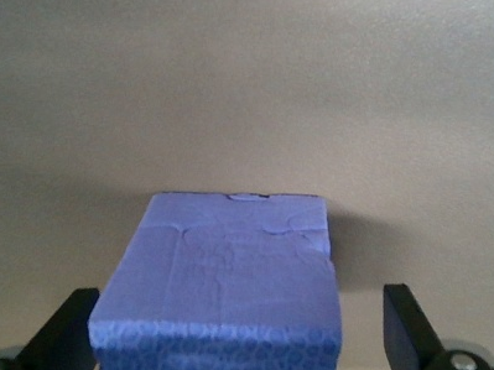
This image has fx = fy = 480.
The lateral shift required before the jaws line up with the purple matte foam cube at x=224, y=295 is 0.2cm to the left.
